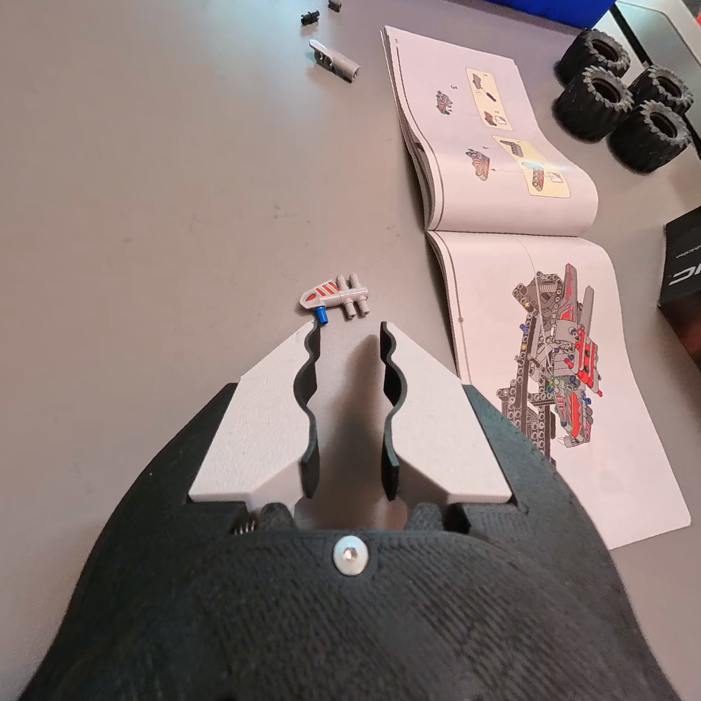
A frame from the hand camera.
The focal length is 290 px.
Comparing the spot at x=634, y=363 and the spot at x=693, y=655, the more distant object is the spot at x=634, y=363.
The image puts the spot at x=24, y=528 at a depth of 11 cm.
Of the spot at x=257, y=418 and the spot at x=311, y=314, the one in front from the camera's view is the spot at x=257, y=418.
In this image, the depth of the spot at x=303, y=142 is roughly 19 cm.
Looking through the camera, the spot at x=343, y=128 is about 20 cm away.
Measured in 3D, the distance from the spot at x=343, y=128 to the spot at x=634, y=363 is 25 cm.
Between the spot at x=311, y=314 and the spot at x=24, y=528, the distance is 14 cm.
